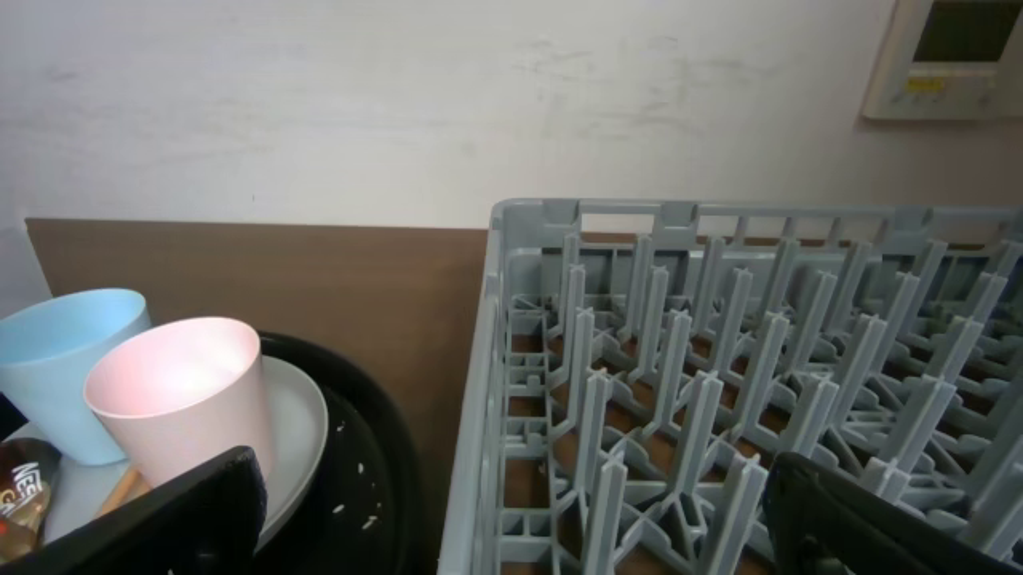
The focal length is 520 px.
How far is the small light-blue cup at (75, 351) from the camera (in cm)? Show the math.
Physical size: about 9.6 cm
Edge pixels: (75, 294), (75, 459)
Size in pixels = 459 - 294 = 165 px
Depth = focal length * physical size / size in pixels = 520 * 9.6 / 165 = 30.3 cm
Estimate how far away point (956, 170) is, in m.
0.573
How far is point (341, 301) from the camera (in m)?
0.483
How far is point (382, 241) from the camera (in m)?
0.596
